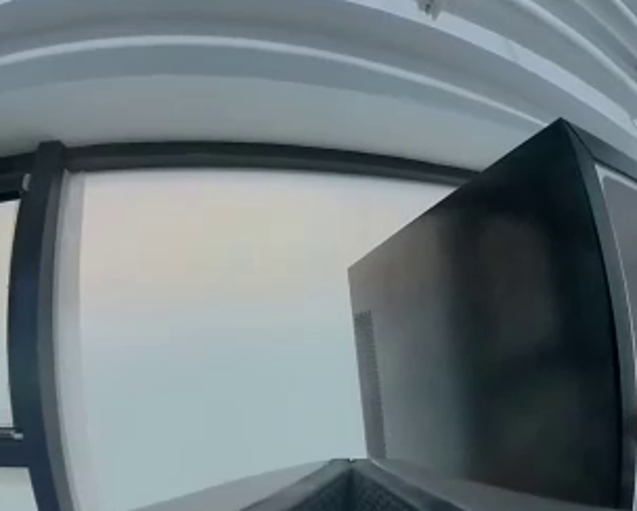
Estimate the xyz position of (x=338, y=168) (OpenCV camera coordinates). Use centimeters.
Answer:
(6.8, -30.9, 112.3)

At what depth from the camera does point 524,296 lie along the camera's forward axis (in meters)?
0.166

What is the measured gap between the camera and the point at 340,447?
2.766 feet

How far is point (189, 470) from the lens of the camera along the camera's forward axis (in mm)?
732

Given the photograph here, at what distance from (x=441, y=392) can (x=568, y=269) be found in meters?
0.151

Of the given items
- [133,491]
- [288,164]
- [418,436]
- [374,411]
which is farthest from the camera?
[288,164]

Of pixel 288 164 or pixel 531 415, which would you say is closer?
pixel 531 415

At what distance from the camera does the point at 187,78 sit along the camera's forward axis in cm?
74.6

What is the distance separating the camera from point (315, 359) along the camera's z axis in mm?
914

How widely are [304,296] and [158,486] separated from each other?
0.710 meters

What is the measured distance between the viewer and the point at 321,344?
3.060ft

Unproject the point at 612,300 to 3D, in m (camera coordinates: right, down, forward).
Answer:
(0.140, 0.016, 0.115)

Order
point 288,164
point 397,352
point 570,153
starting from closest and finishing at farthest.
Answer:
point 570,153, point 397,352, point 288,164

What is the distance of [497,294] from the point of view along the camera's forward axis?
188 mm

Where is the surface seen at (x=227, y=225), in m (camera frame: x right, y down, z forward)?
(-0.282, -0.097, 0.981)

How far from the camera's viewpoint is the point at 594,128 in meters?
1.221

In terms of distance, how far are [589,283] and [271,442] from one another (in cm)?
90.1

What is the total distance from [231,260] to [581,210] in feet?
2.976

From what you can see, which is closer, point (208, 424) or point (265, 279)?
point (208, 424)

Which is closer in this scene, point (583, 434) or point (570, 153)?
point (583, 434)

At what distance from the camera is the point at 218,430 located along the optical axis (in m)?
0.787

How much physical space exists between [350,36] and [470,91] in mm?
459

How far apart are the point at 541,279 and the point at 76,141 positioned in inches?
46.83
